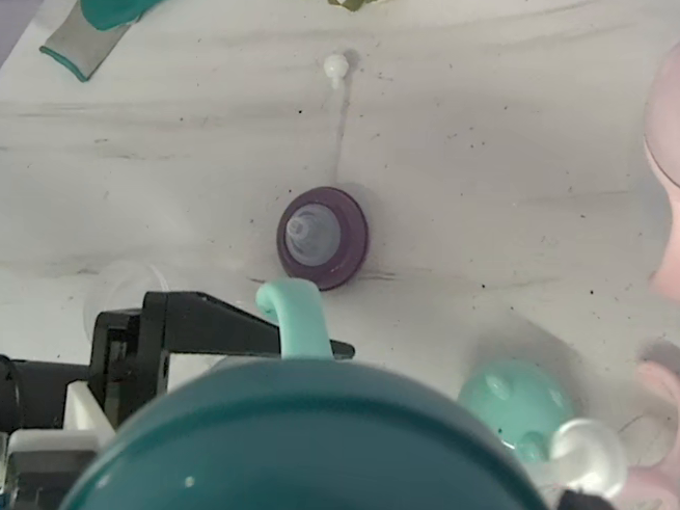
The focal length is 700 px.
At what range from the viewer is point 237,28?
1.875 ft

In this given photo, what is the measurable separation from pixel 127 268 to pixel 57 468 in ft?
1.243

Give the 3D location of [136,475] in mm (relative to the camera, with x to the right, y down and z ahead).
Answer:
(-23, 22, 80)

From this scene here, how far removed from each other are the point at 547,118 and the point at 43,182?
16.93 inches

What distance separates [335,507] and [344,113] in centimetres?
46.3

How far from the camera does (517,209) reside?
46.5 cm

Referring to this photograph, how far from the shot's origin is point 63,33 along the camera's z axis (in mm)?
635

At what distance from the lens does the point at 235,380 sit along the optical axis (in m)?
0.085

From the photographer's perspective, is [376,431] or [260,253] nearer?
[376,431]

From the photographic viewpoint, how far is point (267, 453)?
3.08 inches

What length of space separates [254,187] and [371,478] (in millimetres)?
468

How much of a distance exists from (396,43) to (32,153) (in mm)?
348

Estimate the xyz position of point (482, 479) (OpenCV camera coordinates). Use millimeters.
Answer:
(15, 22, 83)

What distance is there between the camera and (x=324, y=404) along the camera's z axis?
3.21 inches

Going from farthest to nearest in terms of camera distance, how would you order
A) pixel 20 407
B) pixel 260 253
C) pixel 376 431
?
pixel 260 253 > pixel 20 407 > pixel 376 431

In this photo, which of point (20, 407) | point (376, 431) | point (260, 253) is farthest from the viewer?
point (260, 253)

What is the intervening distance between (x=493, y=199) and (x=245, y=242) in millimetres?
184

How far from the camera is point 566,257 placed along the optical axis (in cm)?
44.9

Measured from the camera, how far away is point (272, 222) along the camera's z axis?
52.4cm

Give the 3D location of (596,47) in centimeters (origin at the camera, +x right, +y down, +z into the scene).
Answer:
(17.2, -13.3, 46.7)

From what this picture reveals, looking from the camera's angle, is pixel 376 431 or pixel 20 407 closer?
pixel 376 431

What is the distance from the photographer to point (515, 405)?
0.395 meters
